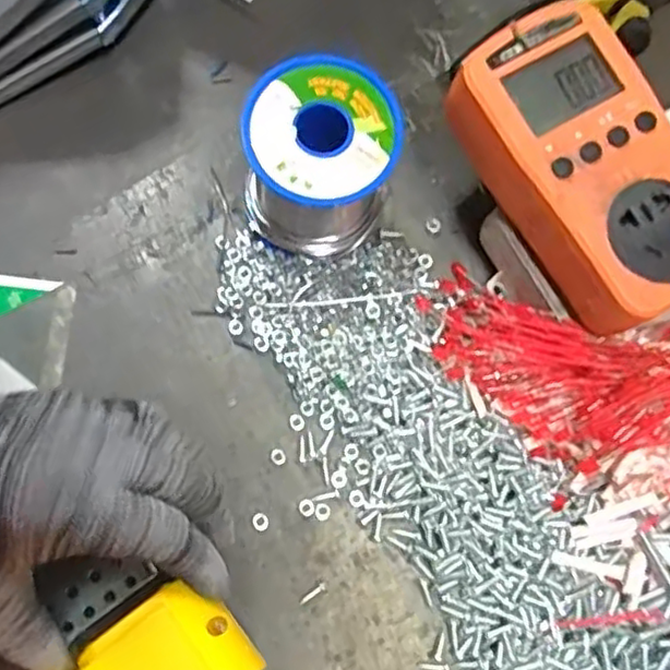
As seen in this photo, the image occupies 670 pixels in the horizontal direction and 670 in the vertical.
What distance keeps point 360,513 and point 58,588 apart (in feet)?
0.443

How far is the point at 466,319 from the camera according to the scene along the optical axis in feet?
1.093

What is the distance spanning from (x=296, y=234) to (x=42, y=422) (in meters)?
0.152

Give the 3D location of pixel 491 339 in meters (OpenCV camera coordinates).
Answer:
(0.071, 0.004, 0.325)

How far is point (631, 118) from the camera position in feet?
0.978

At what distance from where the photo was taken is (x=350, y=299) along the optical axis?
329mm

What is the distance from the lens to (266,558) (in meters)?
0.302

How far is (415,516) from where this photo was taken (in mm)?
310

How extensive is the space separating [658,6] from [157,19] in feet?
0.872

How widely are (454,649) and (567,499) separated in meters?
0.086

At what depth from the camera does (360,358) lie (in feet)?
1.066

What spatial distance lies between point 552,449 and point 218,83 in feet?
0.814

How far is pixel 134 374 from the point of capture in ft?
1.048

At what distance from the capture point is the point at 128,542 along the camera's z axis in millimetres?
227

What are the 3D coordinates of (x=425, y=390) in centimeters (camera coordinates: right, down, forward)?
(4.1, 2.7, 32.4)

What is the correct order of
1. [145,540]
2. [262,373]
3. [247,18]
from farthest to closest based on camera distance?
1. [247,18]
2. [262,373]
3. [145,540]

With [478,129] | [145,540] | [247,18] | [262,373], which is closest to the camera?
[145,540]

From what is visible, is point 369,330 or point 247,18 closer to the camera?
point 369,330

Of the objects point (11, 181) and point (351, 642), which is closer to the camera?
point (351, 642)

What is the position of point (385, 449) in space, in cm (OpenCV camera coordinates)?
(2.3, 5.3, 31.6)

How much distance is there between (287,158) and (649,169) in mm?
144

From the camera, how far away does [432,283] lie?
0.345 metres

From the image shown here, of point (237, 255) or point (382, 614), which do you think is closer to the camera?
point (382, 614)
